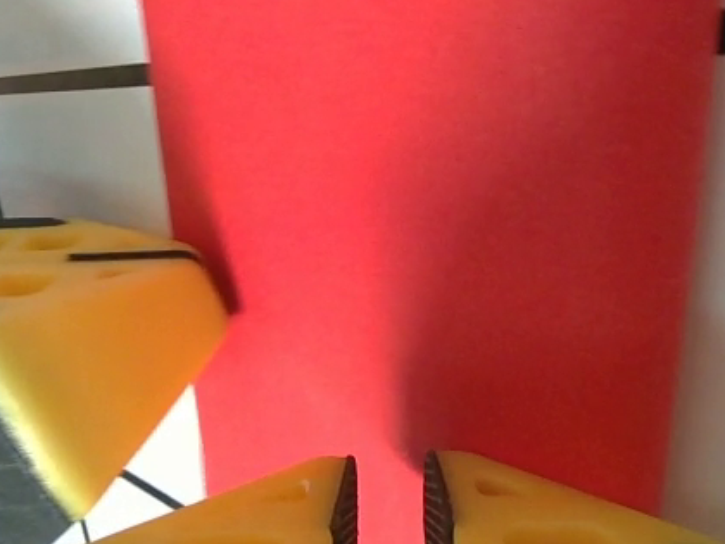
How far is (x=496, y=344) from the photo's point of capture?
0.085 metres

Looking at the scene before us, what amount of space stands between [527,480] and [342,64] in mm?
56

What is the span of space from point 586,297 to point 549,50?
0.027 meters

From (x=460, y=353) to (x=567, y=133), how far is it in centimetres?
3.3

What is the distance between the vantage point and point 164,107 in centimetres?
11.8

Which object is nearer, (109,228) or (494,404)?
(494,404)

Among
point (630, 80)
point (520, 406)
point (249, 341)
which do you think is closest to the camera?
point (630, 80)

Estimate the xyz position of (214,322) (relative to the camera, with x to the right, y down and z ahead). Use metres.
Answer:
(-0.025, 0.009, 0.119)

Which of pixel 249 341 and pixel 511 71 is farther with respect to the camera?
pixel 249 341

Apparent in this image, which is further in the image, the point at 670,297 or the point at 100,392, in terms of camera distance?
the point at 100,392

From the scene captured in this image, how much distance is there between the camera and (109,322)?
10.4 centimetres

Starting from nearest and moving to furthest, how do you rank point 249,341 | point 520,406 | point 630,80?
1. point 630,80
2. point 520,406
3. point 249,341

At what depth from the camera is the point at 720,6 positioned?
5.9 cm

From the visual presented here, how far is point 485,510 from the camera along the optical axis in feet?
0.239

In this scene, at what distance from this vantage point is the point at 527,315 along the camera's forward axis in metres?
0.081

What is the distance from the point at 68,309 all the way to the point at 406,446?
53 mm

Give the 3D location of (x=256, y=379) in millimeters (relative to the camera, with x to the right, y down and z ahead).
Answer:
(-19, 19, 126)

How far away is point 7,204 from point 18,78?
0.129ft

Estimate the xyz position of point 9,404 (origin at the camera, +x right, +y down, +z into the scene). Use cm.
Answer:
(-4.9, 1.8, 9.5)

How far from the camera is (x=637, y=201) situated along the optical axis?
0.221 feet

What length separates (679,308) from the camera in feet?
0.228

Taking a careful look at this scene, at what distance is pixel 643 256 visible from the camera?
6.9cm
